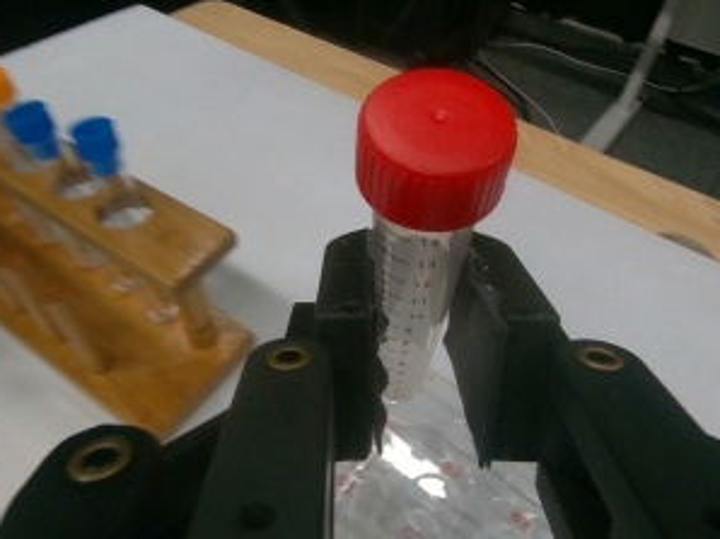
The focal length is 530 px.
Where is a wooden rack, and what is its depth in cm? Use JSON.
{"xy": [8, 264], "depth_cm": 21.2}
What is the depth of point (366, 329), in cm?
7.3
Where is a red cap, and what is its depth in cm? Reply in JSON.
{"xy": [436, 148], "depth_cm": 5.4}
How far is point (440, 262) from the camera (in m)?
0.07
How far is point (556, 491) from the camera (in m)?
0.07
